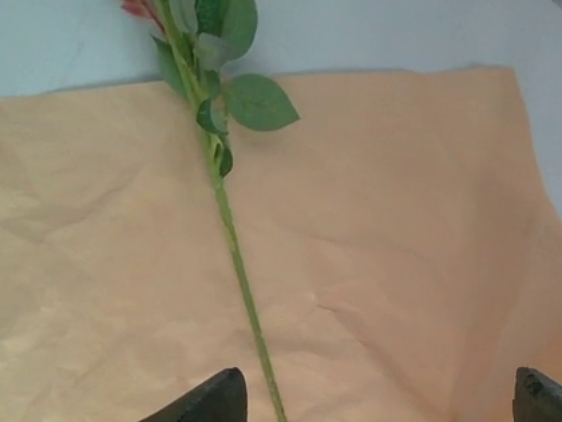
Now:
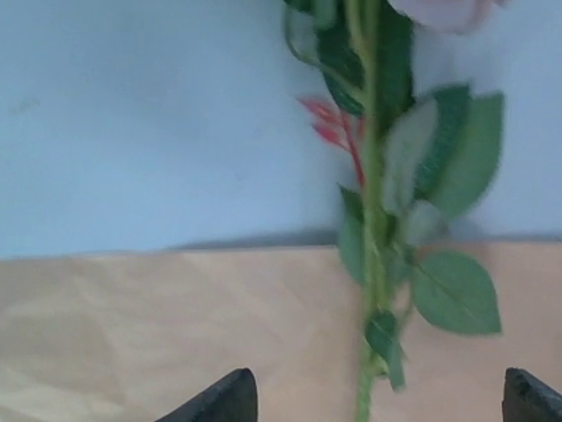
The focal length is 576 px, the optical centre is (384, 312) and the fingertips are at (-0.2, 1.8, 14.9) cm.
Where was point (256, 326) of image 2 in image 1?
[121, 138]
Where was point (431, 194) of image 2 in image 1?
[218, 32]
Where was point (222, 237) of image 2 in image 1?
[79, 82]
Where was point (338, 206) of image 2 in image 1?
[154, 54]
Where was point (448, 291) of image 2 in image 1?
[255, 103]
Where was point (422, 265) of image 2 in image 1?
[228, 88]
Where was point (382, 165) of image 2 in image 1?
[168, 3]
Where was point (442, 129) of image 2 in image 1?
out of view
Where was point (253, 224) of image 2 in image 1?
[99, 71]
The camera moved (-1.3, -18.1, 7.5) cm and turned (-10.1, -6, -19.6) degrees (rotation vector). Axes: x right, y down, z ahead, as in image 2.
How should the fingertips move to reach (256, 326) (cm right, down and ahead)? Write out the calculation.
Same point in image 1: (121, 138)
Lens distortion: small
With the camera's turn undone = (121, 138) rotated by (10.1, 6, 19.6) degrees = (264, -44)
Parallax in y = -44 - 326 = -370 px
Pixels from centre = -44 - 312 = -356 px
Depth = (focal length * move down - pixels from centre * move ahead) / parallax = (576 * (-18.1) - (-356) * 7.5) / (-370) = (-10425.6 - (-2670)) / (-370) = -7755.6 / (-370) = 21.0 cm
Right of the camera = (x - centre x) * depth / focal length = (256 - 384) * 21.0 / 576 = -4.7 cm
Down from the camera = (y - centre y) * depth / focal length = (326 - 312) * 21.0 / 576 = 0.5 cm
From the fingertips = (right, down, depth) - fingertips = (-4.7, 0.5, 21.0) - (-0.2, 1.8, 14.9) = (-4.5, -1.3, 6.1) cm
Between the fingers? no
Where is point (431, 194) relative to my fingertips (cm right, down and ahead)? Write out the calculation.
Same point in image 1: (218, 32)
Lens distortion: small
With the camera's turn undone = (218, 32) rotated by (10.1, 6, 19.6) degrees = (396, -134)
Parallax in y = -134 - 194 = -328 px
Pixels from centre = -134 - 312 = -446 px
Depth = (focal length * move down - pixels from centre * move ahead) / parallax = (576 * (-18.1) - (-446) * 7.5) / (-328) = (-10425.6 - (-3345)) / (-328) = -7080.6 / (-328) = 21.6 cm
Right of the camera = (x - centre x) * depth / focal length = (431 - 384) * 21.6 / 576 = 1.8 cm
Down from the camera = (y - centre y) * depth / focal length = (194 - 312) * 21.6 / 576 = -4.4 cm
From the fingertips = (right, down, depth) - fingertips = (1.8, -4.4, 21.6) - (-0.2, 1.8, 14.9) = (2.0, -6.2, 6.7) cm
Between the fingers? no
